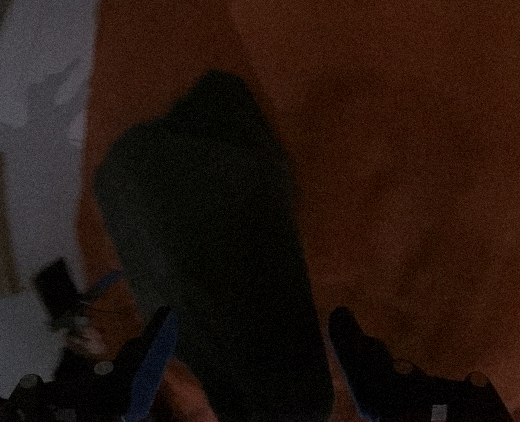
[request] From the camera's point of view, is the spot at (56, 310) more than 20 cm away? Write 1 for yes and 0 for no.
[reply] 1
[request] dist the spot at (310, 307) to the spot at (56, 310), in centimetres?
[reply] Approx. 36.0 cm.
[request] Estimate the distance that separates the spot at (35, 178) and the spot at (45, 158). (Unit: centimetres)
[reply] Approx. 8.3 cm.
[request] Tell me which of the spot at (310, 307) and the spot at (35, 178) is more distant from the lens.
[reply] The spot at (35, 178).
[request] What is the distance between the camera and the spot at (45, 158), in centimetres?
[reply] Approx. 79.2 cm.
